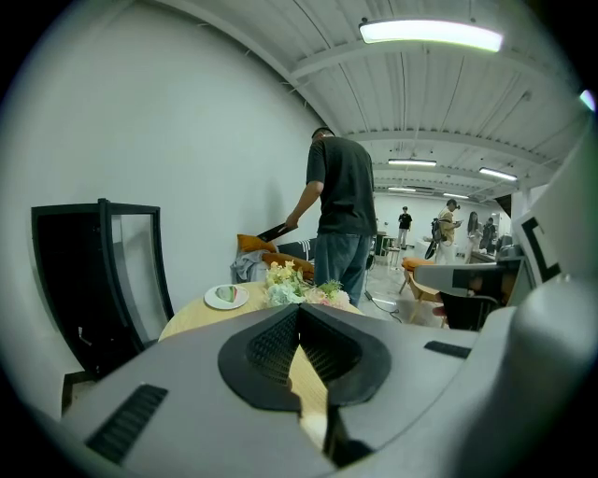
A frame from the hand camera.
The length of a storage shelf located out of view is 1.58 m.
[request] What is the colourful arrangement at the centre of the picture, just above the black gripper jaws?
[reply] A bunch of flowers
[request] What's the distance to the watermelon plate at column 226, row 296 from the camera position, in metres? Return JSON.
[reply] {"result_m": 0.42}
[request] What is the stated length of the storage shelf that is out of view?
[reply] The stated length of the storage shelf is 1.58 m.
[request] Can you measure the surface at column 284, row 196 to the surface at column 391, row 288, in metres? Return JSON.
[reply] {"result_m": 2.15}
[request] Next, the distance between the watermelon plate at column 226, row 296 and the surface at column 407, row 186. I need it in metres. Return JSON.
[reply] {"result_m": 6.31}
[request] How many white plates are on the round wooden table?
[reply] There is one white plate on the table.
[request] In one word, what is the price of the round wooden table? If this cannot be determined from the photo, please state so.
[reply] Unknown
